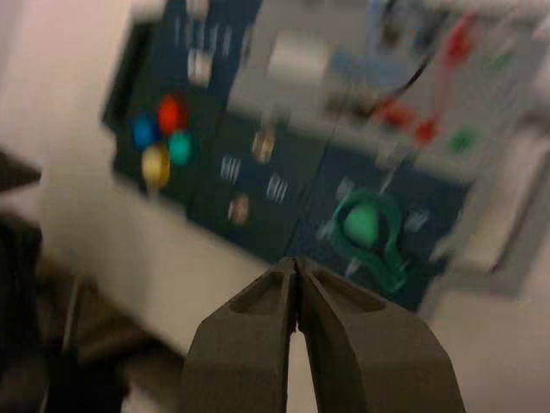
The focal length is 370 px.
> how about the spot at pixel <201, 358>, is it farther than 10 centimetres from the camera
Nope
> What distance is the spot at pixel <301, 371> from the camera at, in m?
0.358 metres or so.
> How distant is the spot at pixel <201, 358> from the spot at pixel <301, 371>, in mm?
Close to 318 millimetres.
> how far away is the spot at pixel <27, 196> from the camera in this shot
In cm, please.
Roughly 58.7 centimetres from the viewpoint.
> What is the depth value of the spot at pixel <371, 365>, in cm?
That's 7.0 centimetres.
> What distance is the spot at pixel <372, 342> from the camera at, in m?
It's about 0.075 metres away.
